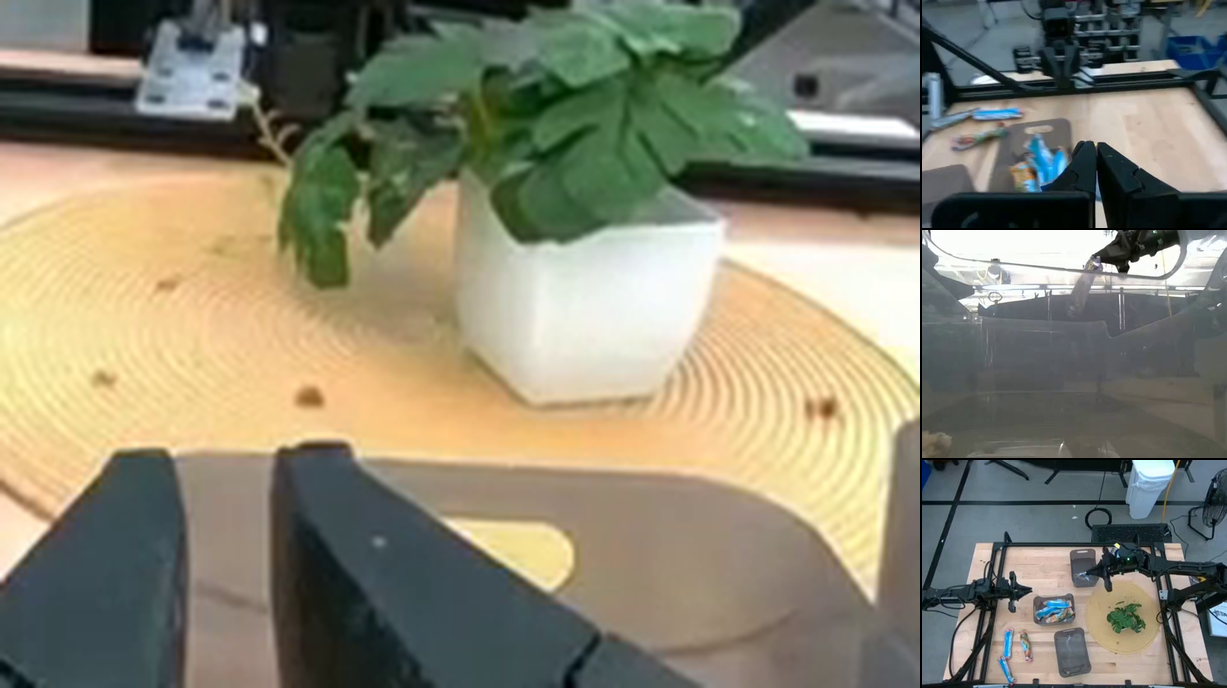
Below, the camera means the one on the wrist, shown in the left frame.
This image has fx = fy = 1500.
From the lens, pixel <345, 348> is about 56 centimetres away.
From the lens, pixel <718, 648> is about 34 centimetres away.
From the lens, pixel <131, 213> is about 65 centimetres away.
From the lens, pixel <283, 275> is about 61 centimetres away.
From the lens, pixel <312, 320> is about 58 centimetres away.
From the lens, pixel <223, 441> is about 49 centimetres away.
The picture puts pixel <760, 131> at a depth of 50 centimetres.
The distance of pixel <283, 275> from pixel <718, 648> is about 31 centimetres.
